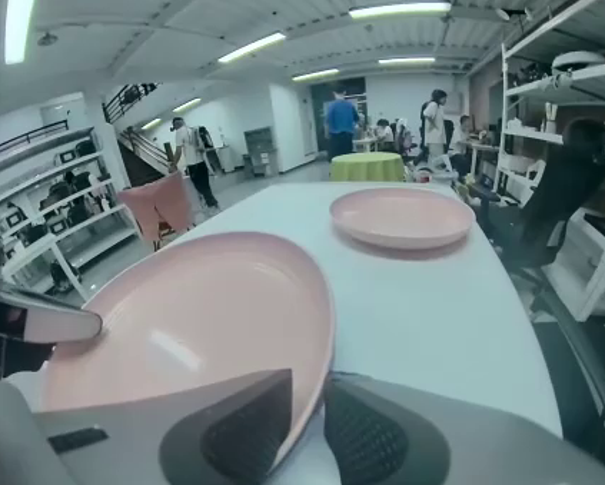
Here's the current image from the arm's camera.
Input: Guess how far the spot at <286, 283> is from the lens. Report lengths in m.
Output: 0.154 meters.
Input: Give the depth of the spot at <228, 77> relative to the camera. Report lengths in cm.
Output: 456.0 centimeters.
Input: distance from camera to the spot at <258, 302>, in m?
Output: 0.154 meters.
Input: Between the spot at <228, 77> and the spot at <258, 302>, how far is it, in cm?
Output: 630.0 centimeters.
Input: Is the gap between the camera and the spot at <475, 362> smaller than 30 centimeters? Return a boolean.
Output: True
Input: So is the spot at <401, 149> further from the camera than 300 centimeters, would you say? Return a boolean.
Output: True
